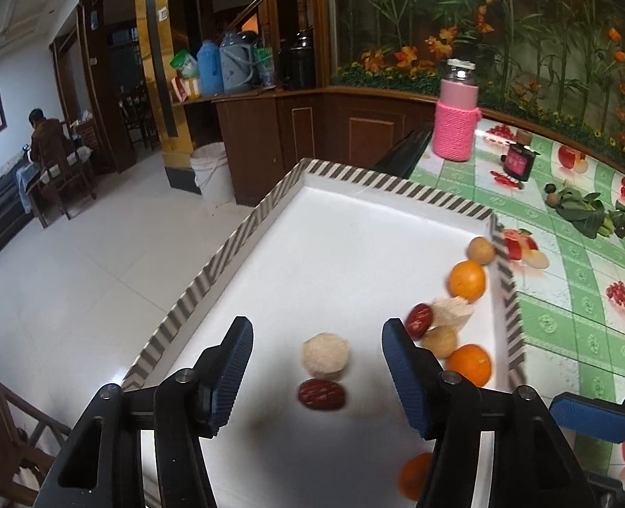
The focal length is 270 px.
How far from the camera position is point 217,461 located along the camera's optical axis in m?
0.119

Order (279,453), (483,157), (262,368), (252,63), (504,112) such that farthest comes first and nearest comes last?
(252,63) > (504,112) > (483,157) > (262,368) > (279,453)

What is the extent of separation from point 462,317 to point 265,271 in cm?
16.0

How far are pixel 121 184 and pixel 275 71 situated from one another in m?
2.202

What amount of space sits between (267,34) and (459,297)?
1.592m

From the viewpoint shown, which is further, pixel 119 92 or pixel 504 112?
pixel 119 92

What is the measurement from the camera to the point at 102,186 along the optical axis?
8.082 feet

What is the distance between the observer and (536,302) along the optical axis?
0.198 meters

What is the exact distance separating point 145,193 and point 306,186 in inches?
93.85

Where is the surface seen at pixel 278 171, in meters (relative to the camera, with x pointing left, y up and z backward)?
(0.190, 0.459, -1.482)

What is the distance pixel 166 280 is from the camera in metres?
1.291

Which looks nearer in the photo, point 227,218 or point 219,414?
point 219,414

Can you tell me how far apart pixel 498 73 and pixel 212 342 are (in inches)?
57.46

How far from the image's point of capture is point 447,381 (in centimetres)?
7.2

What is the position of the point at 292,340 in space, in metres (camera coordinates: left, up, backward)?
(0.014, -0.059, -0.181)

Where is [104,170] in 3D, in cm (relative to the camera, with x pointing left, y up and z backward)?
(269.0, 108.9, -268.2)

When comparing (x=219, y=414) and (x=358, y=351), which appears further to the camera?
(x=358, y=351)

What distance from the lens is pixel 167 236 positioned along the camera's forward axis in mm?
1583

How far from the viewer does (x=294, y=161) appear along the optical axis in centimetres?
146.1

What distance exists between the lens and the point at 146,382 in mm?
132

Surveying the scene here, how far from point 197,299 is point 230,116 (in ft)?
4.862

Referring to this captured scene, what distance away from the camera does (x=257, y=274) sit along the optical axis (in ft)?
0.726

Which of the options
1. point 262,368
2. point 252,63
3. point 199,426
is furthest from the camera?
point 252,63
